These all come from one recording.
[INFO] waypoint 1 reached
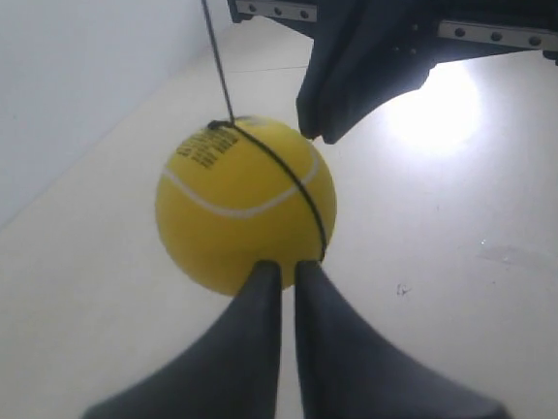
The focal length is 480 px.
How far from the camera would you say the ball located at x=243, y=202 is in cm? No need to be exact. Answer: 13cm.
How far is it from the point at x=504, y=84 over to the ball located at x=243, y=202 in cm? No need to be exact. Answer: 62cm.
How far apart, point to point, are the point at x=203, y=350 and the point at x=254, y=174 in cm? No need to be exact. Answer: 6cm.
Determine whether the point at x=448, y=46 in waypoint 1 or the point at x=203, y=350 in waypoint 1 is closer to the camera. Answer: The point at x=203, y=350 in waypoint 1.
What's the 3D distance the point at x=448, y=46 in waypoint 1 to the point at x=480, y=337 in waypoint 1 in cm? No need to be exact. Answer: 23cm.
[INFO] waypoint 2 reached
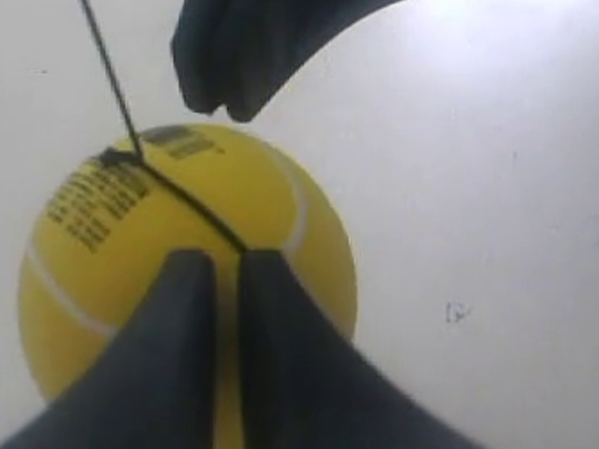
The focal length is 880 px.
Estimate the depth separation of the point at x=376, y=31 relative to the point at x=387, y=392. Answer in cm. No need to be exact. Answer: 50cm.
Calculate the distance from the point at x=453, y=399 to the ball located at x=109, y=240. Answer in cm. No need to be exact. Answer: 26cm.
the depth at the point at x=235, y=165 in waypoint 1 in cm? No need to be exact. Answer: 13cm.
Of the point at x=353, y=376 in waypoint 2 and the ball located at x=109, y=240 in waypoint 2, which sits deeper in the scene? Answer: The ball located at x=109, y=240 in waypoint 2.
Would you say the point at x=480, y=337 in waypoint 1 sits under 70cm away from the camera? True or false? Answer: True.
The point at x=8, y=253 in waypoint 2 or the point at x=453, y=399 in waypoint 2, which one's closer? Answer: The point at x=453, y=399 in waypoint 2.
